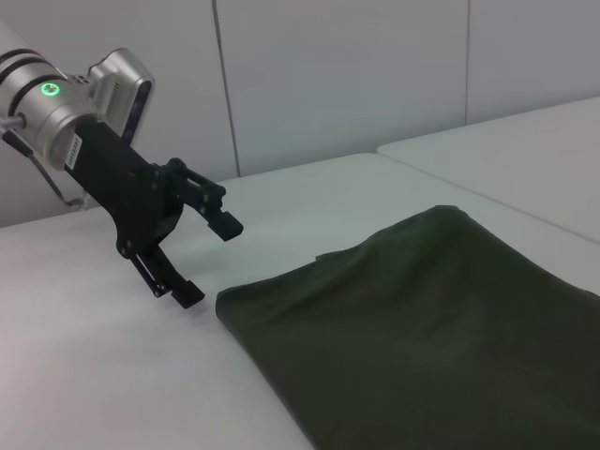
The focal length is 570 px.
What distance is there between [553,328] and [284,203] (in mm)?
348

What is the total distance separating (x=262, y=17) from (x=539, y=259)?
460 mm

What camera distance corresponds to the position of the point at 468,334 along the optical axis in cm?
38.6

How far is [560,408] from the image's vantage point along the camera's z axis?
0.316 m

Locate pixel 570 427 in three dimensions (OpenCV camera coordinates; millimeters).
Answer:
(140, 106, 302)

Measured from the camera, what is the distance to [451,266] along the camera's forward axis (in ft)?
1.511

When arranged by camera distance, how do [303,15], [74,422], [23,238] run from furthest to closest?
1. [303,15]
2. [23,238]
3. [74,422]

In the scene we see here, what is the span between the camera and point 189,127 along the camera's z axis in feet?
2.415

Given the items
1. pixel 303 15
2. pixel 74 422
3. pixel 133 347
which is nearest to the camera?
pixel 74 422

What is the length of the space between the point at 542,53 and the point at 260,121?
19.05 inches

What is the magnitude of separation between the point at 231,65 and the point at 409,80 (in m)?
0.273

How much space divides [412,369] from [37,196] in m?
0.532

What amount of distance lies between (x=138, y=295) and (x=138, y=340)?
0.072m

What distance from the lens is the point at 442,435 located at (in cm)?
30.6

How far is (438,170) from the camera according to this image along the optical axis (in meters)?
0.720

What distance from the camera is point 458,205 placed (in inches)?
23.77

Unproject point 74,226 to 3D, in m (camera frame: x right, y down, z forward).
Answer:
(-0.263, 0.000, 0.652)

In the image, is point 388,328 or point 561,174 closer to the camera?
point 388,328

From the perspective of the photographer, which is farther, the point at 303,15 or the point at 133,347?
the point at 303,15

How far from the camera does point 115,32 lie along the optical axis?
0.669 meters

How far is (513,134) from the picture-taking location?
83.2 cm

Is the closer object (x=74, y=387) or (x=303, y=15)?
(x=74, y=387)

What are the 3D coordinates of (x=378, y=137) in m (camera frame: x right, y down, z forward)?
(0.110, -0.134, 0.857)
